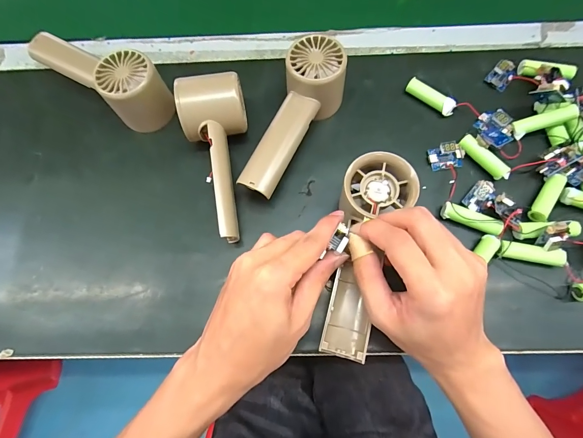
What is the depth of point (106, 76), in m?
0.293
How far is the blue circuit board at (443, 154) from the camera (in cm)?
30.3
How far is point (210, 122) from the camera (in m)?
0.258
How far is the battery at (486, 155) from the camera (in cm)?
29.8
